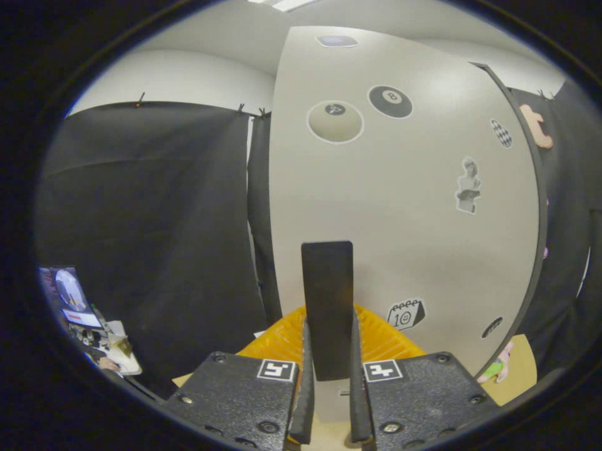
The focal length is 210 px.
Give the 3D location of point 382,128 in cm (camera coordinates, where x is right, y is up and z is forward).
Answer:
(6.8, 10.0, 15.4)

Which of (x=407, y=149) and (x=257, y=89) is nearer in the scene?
(x=407, y=149)

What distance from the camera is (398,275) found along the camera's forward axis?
15.6 cm

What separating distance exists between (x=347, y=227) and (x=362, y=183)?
42 mm

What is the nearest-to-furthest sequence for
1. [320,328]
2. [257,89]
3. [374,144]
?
[320,328], [374,144], [257,89]

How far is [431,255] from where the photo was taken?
157mm

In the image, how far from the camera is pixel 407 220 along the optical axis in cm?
15.5

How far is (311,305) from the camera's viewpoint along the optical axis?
0.11 m

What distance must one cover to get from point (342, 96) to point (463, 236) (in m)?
0.20

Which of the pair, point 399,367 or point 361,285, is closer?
point 399,367

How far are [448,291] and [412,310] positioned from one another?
0.05 meters

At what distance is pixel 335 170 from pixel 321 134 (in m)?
0.04

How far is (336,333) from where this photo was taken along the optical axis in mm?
114

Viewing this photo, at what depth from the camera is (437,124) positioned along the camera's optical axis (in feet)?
0.51

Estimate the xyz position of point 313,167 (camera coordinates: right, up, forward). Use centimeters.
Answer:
(0.9, 5.2, 15.5)

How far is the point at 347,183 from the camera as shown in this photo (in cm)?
15.4

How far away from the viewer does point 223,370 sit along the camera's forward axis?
0.06m
